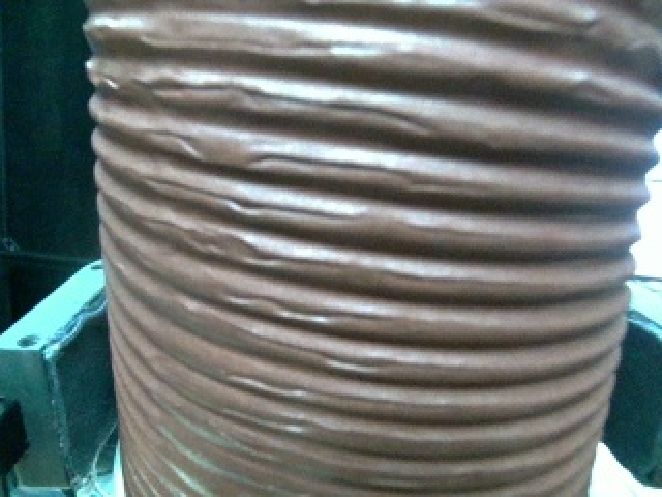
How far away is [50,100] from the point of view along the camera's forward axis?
1158 mm

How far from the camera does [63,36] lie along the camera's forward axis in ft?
3.700

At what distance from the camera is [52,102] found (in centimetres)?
115.9

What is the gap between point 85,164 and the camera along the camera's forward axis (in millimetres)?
1178

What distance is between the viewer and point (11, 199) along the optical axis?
1219mm

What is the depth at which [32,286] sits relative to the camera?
1.253m

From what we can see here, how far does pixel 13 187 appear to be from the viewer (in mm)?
1211

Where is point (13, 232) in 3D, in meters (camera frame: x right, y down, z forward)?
(-0.921, -0.045, 1.236)

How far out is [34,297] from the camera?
1.260 meters

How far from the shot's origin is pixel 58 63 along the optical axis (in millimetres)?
1139

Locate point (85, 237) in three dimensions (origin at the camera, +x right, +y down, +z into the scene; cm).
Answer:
(-68.7, -3.2, 121.1)
